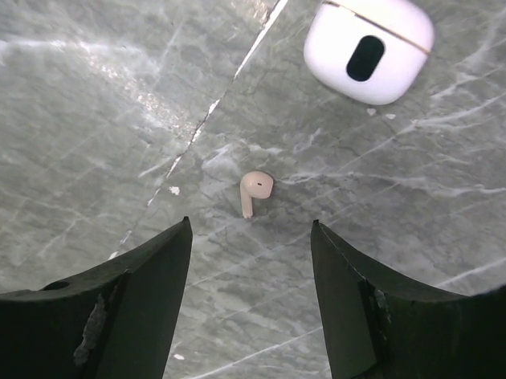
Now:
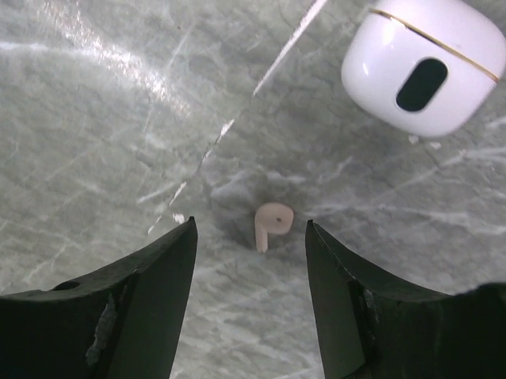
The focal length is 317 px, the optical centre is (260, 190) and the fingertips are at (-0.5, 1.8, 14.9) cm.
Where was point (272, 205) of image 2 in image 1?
[254, 173]
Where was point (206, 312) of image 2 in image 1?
[201, 281]
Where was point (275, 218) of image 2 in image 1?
[257, 183]
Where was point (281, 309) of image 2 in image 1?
[268, 276]
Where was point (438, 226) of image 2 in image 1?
[401, 190]
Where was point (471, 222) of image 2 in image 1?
[429, 186]
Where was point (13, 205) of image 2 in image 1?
[31, 183]
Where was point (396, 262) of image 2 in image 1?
[368, 225]
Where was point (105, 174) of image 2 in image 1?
[111, 152]
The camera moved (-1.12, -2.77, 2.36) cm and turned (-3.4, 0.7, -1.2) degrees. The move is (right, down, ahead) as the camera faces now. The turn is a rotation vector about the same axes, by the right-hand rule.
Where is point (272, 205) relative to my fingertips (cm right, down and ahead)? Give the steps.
In image 1: (254, 173)
Lens distortion: small
With the camera's turn undone = (254, 173) rotated by (3.4, -0.7, 1.2) degrees = (251, 154)
Parallax in y = 154 - 205 = -51 px
Pixels from centre = 154 - 190 = -36 px
Depth = (focal length * move down - pixels from centre * move ahead) / parallax = (317 * (-2.77) - (-36) * 2.36) / (-51) = (-878.09 - (-84.96)) / (-51) = -793.13 / (-51) = 15.6 cm
Right of the camera = (x - centre x) * depth / focal length = (272 - 260) * 15.6 / 317 = 0.6 cm
Down from the camera = (y - centre y) * depth / focal length = (205 - 190) * 15.6 / 317 = 0.7 cm
From the fingertips = (right, down, depth) - fingertips = (0.6, 0.7, 15.6) - (-0.5, 1.8, 14.9) = (1.1, -1.1, 0.7) cm
If I closed now, would that point be between the fingertips? maybe
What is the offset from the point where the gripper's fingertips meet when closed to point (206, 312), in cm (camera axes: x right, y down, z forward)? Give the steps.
In image 1: (201, 281)
Lens distortion: small
With the camera's turn undone = (201, 281) rotated by (3.4, -0.7, 1.2) degrees = (196, 260)
Parallax in y = 260 - 312 = -52 px
Pixels from centre = 260 - 190 = 70 px
Depth = (focal length * move down - pixels from centre * move ahead) / parallax = (317 * (-2.77) - 70 * 2.36) / (-52) = (-878.09 - 165.2) / (-52) = -1043.29 / (-52) = 20.1 cm
Right of the camera = (x - centre x) * depth / focal length = (206 - 260) * 20.1 / 317 = -3.4 cm
Down from the camera = (y - centre y) * depth / focal length = (312 - 190) * 20.1 / 317 = 7.7 cm
From the fingertips = (right, down, depth) - fingertips = (-3.4, 7.7, 20.1) - (-0.5, 1.8, 14.9) = (-2.9, 5.9, 5.2) cm
If I closed now, would that point be between the fingertips? no
